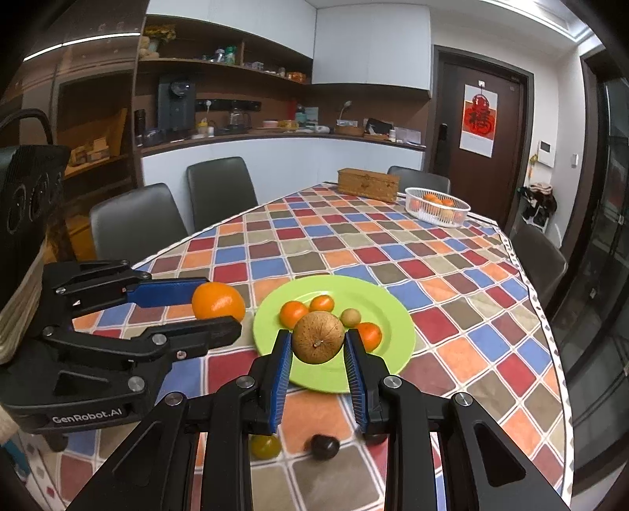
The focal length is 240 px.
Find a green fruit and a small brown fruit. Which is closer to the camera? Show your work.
Green fruit: at (265, 447), depth ≈ 16.9 cm
Small brown fruit: at (319, 332), depth ≈ 11.0 cm
Depths: 11.0 < 16.9
Closer: small brown fruit
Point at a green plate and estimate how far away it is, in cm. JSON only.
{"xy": [378, 307], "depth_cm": 35.8}
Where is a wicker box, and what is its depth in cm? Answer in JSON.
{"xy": [361, 183], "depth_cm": 93.3}
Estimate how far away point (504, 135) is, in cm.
146.4
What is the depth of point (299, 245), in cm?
54.8
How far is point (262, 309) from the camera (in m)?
0.331
